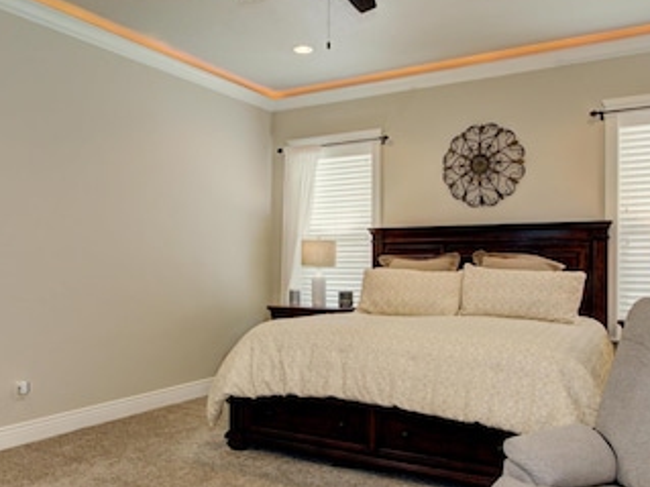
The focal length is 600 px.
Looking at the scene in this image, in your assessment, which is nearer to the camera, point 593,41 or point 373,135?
point 593,41

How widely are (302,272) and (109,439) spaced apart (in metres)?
2.58

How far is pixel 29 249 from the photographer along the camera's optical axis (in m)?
3.82

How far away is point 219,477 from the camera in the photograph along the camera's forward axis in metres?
3.18

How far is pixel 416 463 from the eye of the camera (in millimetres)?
3160

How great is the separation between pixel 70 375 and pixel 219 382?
1188mm

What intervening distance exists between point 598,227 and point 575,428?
271 centimetres

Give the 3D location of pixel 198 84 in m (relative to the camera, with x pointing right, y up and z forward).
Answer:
(-1.09, 1.35, 5.23)

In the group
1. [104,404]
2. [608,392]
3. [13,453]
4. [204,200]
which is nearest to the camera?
[608,392]

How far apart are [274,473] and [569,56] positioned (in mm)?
3730

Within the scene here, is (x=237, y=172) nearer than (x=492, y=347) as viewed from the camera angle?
No

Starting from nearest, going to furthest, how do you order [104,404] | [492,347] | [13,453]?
1. [492,347]
2. [13,453]
3. [104,404]

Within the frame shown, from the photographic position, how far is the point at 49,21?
3955 mm

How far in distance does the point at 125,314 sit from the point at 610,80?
4026mm

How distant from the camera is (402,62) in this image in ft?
16.9

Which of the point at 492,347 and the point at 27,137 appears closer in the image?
the point at 492,347

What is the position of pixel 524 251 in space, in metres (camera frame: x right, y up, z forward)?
(1.55, -0.07, 4.74)

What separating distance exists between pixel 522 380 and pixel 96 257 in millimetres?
2984

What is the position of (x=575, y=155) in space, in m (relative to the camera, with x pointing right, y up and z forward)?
(1.91, 0.66, 4.71)

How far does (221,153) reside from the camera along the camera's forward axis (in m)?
5.50

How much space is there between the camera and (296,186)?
19.3ft

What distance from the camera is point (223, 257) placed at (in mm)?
5501

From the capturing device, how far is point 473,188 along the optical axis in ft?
16.7
